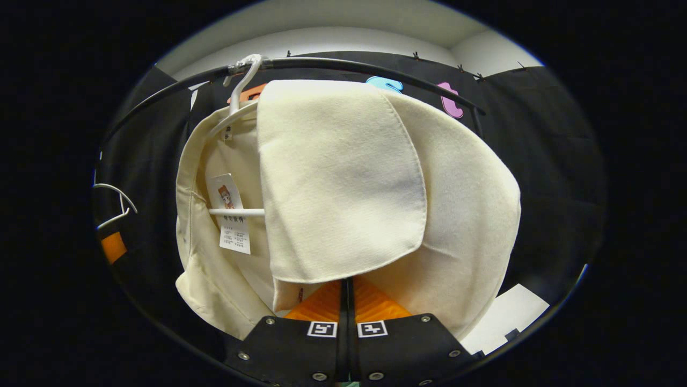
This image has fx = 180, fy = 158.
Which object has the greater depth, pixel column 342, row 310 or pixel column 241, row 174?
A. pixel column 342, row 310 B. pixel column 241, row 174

B. pixel column 241, row 174

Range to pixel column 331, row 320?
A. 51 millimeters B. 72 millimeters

B. 72 millimeters

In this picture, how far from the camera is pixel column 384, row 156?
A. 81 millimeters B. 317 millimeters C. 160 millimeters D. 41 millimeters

A. 81 millimeters

